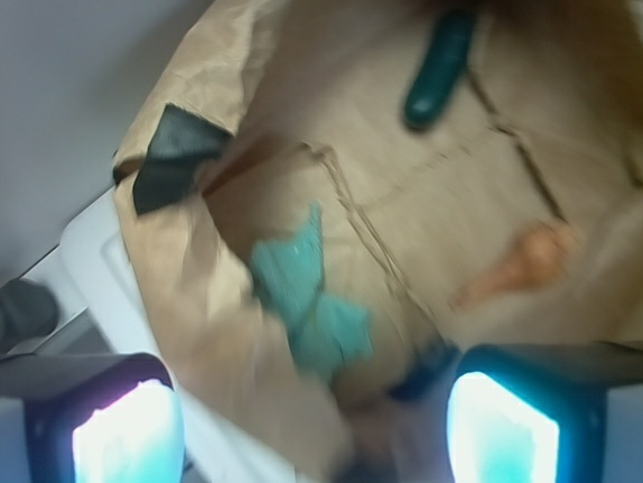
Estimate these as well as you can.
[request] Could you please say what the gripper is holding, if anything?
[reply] The gripper does not appear to be holding anything.
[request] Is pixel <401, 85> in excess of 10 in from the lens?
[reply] No
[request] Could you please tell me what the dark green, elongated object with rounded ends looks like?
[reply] A pickle or cucumber
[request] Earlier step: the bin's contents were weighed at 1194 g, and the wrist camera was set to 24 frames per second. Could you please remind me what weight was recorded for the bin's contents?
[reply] 1194 g
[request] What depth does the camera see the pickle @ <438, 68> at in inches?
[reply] 7.9
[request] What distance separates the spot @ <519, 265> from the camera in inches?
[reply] 7.9
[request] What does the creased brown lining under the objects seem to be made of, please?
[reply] Brown paper
